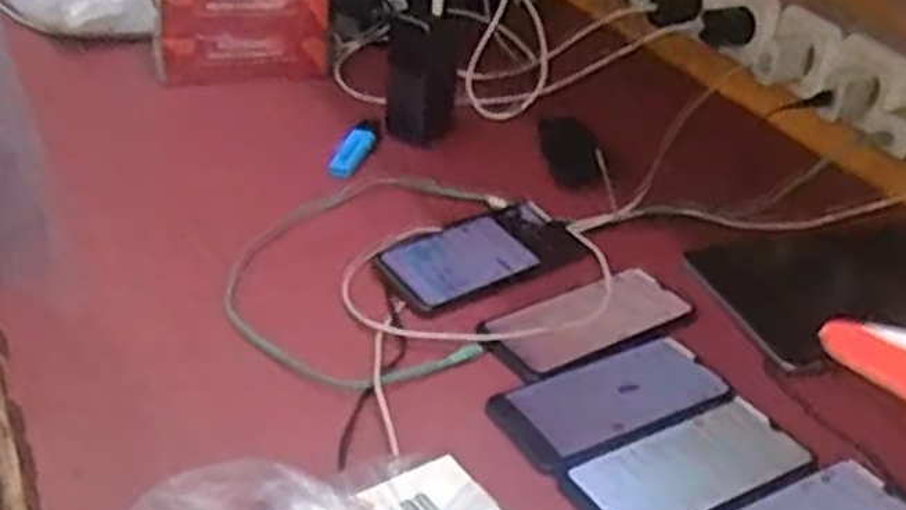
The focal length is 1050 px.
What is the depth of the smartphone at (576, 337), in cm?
81.0
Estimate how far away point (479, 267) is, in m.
0.87
